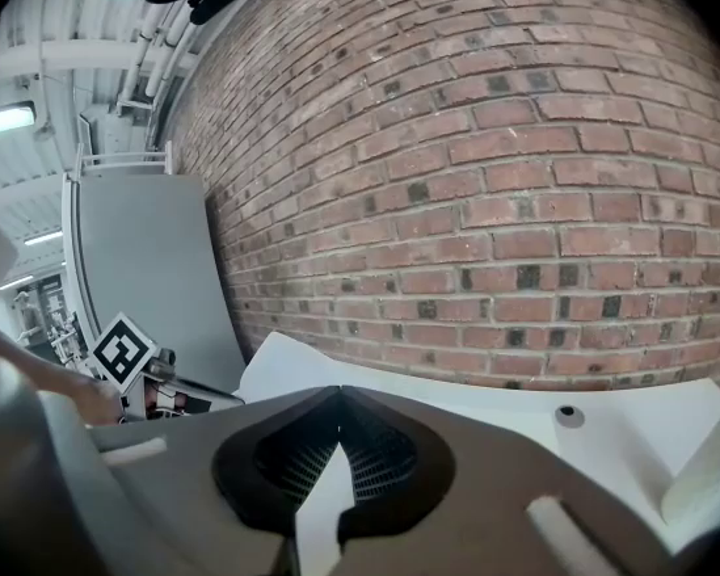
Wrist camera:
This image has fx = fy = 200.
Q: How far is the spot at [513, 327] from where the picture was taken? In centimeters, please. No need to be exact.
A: The depth of the spot at [513, 327] is 33 centimeters.
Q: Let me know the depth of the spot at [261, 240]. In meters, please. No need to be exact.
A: Along the camera's viewing axis, the spot at [261, 240] is 0.62 meters out.
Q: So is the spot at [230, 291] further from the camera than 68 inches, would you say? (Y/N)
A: N
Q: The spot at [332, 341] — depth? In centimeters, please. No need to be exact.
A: The distance from the camera to the spot at [332, 341] is 57 centimeters.
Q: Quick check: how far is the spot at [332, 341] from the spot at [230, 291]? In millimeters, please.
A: The Euclidean distance from the spot at [332, 341] to the spot at [230, 291] measures 619 millimeters.
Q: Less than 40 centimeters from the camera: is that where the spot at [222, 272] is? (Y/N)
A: N
